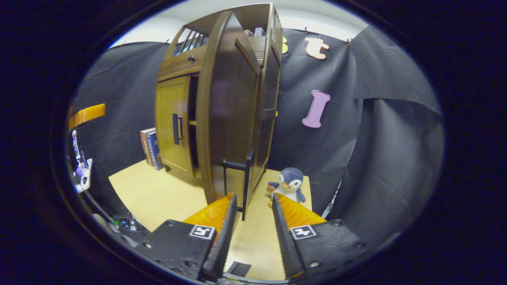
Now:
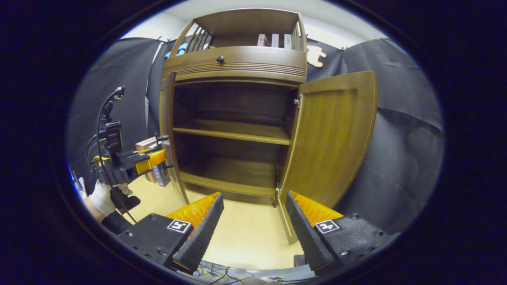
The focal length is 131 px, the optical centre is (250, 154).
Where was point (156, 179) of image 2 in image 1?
[153, 165]
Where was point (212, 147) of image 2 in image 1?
hidden
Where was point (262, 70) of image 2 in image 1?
hidden
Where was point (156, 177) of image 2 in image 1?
[153, 163]
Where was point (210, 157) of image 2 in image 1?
hidden
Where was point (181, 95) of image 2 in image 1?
hidden
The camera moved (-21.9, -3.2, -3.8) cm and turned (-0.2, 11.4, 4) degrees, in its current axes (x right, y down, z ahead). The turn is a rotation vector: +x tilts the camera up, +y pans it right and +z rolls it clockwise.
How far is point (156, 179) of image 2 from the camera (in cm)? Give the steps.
In image 1: (153, 165)
Lens distortion: too large to triangulate
Estimated depth ≈ 57.9 cm
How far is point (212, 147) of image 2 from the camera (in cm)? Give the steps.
In image 1: hidden, so can't triangulate
Estimated depth ≈ 82.3 cm
